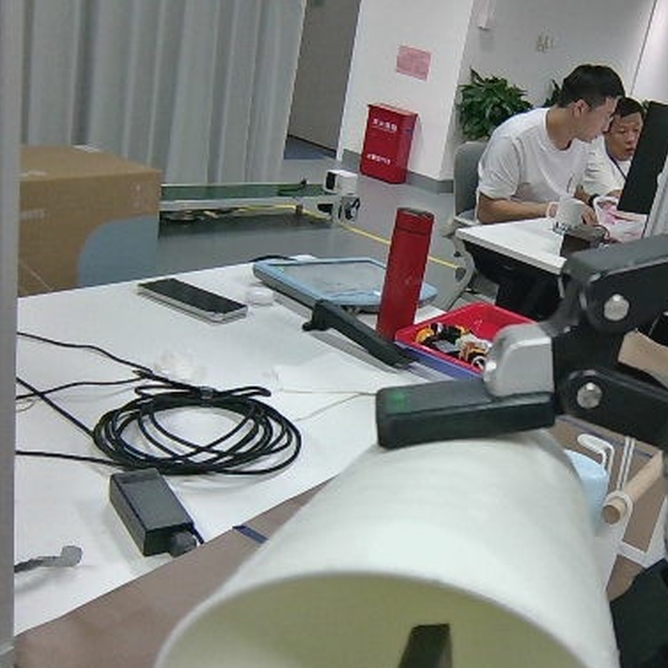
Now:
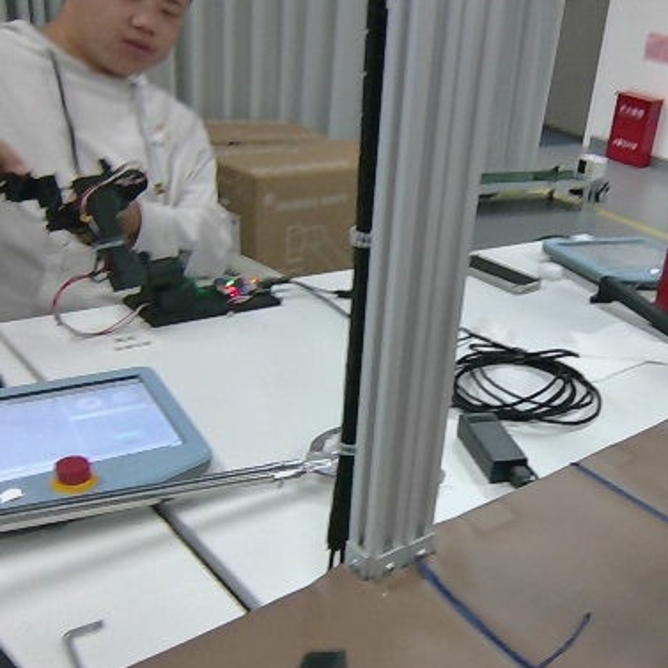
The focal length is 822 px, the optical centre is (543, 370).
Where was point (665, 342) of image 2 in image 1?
[383, 371]
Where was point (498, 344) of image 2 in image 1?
[181, 384]
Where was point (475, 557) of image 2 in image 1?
[78, 667]
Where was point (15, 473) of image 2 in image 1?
out of view
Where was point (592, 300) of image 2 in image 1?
[305, 327]
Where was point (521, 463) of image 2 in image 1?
[185, 528]
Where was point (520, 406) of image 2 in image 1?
[195, 457]
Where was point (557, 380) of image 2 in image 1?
[247, 421]
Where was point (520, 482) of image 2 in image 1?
[179, 553]
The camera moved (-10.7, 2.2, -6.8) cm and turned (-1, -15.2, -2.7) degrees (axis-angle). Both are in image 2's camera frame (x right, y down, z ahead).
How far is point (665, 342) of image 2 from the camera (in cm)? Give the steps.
Match in image 1: (383, 371)
Lens distortion: small
With the camera's turn undone = (383, 371) rotated by (1, 15.2, 2.7) degrees = (604, 354)
Parallax in x = 604 − 665 = -61 px
Pixels from centre = 604 − 543 = 61 px
Depth = (focal length × move right − pixels from centre × move ahead) / parallax = (822 × (-10.7) − 61 × (-6.8)) / (-61) = (-8795.4 − (-414.8)) / (-61) = -8380.6 / (-61) = 137.4 cm
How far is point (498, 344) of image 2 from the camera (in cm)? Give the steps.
Match in image 1: (181, 384)
Lens distortion: small
With the camera's turn undone = (181, 384) rotated by (1, 15.2, 2.7) degrees = (419, 358)
Parallax in x = 419 − 498 = -79 px
Pixels from centre = 419 − 543 = -124 px
Depth = (focal length × move right − pixels from centre × move ahead) / parallax = (822 × (-10.7) − (-124) × (-6.8)) / (-79) = (-8795.4 − 843.2) / (-79) = -9638.6 / (-79) = 122.0 cm
